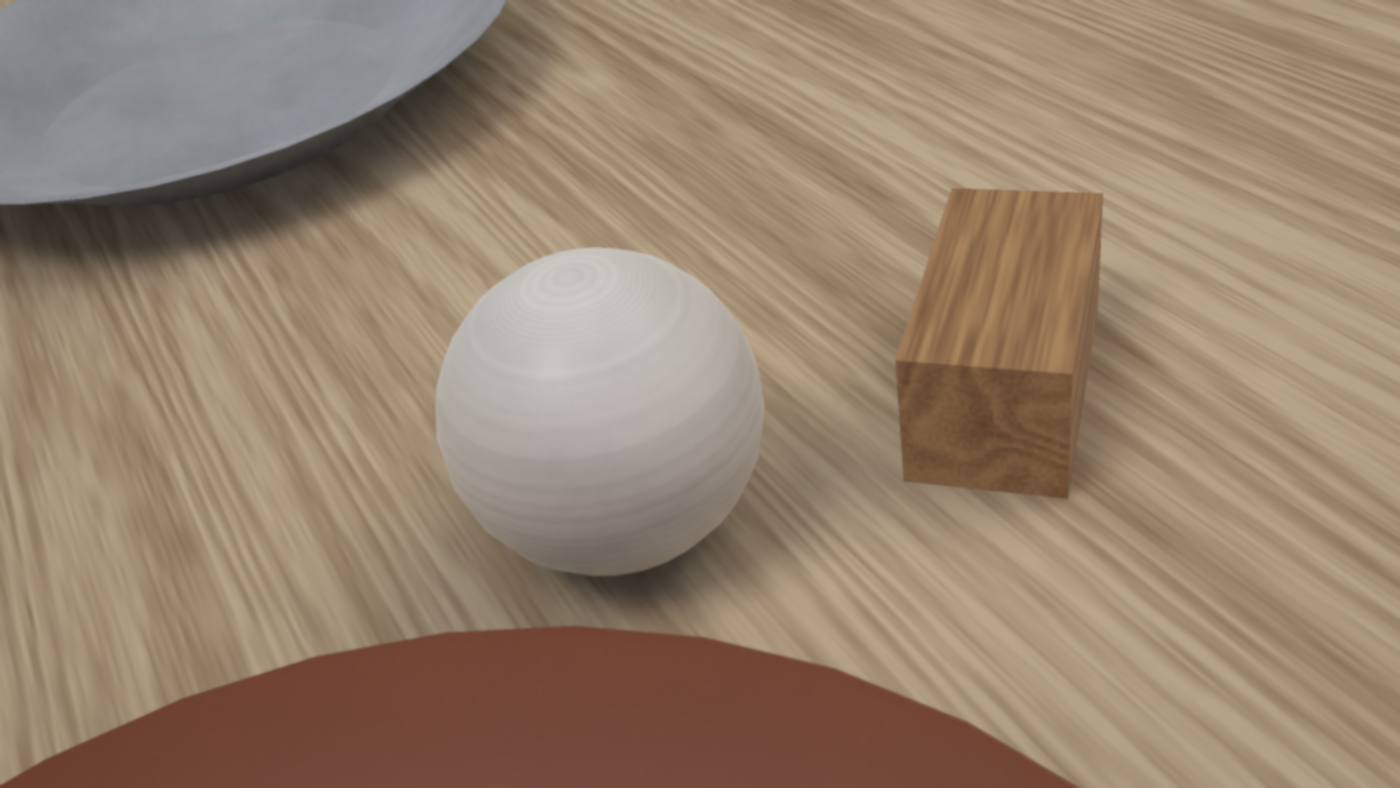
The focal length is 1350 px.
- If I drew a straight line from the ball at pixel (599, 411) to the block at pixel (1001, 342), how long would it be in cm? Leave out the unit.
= 7.2
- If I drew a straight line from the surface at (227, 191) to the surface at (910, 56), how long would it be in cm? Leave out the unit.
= 19.6
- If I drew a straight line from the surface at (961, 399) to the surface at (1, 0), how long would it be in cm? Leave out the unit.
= 47.1
